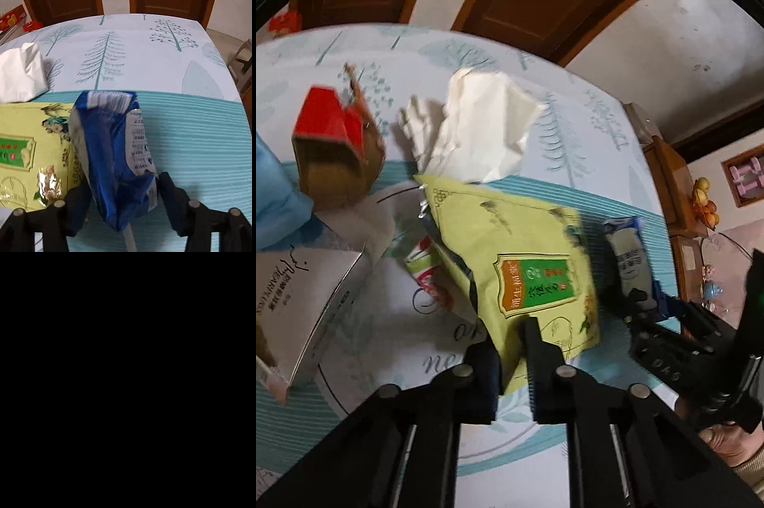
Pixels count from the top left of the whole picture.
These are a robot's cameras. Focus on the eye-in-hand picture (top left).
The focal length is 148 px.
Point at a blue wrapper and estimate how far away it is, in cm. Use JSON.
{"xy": [111, 154], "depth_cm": 8.8}
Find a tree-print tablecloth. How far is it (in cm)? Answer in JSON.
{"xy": [174, 71], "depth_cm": 17.2}
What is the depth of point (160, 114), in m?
0.149
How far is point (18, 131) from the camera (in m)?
0.114
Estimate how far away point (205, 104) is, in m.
0.152
